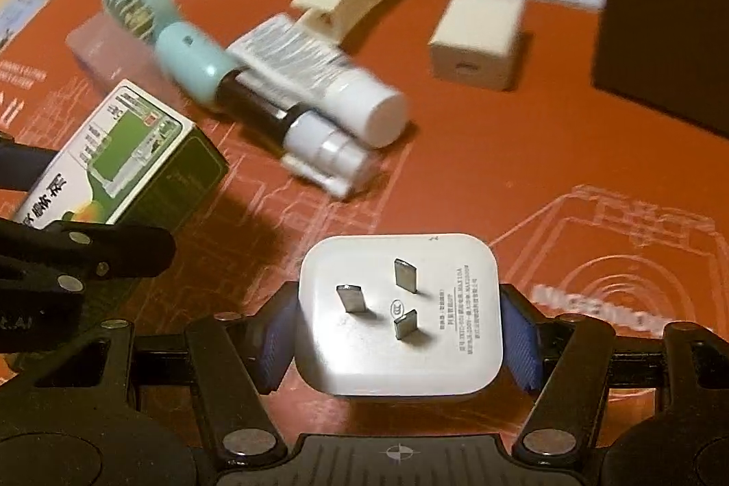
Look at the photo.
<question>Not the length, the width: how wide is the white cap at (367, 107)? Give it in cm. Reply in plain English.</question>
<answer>Just about 3cm.</answer>
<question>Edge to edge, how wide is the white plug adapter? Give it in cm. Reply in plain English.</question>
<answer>5cm</answer>
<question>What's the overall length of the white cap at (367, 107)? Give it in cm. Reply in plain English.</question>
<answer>My estimate is 4cm.</answer>
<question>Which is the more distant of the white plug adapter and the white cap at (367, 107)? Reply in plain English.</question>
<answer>the white cap</answer>
